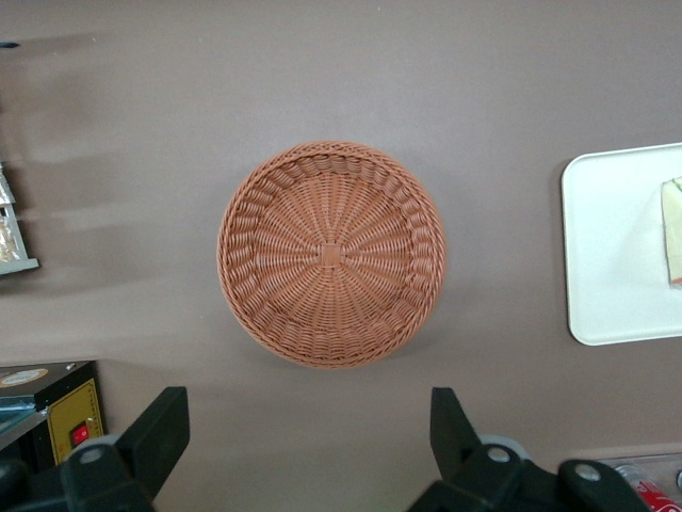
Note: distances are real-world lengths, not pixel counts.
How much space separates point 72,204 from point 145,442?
0.589m

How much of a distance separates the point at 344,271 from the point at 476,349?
0.728 feet

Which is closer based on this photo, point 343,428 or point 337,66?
point 337,66

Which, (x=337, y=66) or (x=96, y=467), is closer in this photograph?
(x=96, y=467)

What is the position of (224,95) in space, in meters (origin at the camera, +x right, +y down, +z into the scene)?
(-0.163, -0.226, 0.561)

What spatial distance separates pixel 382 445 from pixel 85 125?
62.5 centimetres

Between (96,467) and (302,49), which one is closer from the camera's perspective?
(96,467)

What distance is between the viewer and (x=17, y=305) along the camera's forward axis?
0.606m

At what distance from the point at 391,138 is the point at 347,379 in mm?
347

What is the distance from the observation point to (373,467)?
62.1 cm

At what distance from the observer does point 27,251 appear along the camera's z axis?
595mm

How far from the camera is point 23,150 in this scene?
1.896ft

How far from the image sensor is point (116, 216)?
1.921 ft

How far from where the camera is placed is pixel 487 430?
60.8 centimetres

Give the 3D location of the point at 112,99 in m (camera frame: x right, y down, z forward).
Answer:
(-0.319, -0.223, 0.566)

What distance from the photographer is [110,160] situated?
0.576m

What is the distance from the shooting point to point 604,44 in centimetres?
54.0

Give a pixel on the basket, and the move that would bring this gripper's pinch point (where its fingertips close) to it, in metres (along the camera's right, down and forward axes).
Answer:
[331,254], offset (-0.004, -0.062, 0.407)
